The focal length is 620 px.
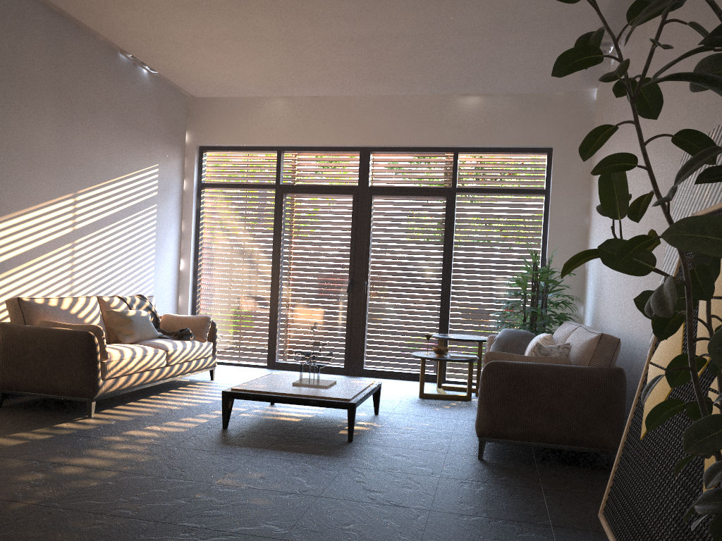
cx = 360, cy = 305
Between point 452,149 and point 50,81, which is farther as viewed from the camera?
point 452,149

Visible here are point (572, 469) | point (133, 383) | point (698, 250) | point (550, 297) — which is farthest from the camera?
point (550, 297)

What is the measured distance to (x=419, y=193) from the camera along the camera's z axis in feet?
25.5

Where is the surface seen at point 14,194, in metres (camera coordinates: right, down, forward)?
(-3.00, -0.96, 5.41)

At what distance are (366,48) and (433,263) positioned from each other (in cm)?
281

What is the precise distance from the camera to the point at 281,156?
8.14 meters

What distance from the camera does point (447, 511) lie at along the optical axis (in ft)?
10.6

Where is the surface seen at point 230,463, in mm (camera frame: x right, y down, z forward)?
(-815, 988, 3893)

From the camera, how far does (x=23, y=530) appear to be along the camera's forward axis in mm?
2733

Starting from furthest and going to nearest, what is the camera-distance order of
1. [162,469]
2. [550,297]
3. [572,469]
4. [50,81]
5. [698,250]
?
[550,297] > [50,81] > [572,469] > [162,469] > [698,250]

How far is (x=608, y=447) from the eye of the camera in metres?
4.09

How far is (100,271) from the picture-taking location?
665cm

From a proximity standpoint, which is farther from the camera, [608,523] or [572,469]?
[572,469]

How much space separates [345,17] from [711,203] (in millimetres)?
3536

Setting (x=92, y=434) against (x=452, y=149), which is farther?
(x=452, y=149)

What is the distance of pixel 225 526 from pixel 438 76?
17.4 ft

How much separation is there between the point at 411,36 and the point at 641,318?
318 cm

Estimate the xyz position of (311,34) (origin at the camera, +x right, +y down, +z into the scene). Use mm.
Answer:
(-448, -2471, 5710)

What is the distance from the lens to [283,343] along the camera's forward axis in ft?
27.0

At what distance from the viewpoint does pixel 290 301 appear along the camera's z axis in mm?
8206

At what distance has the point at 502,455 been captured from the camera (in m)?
4.42

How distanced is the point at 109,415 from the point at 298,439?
1629 mm

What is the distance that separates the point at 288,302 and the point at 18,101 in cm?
386
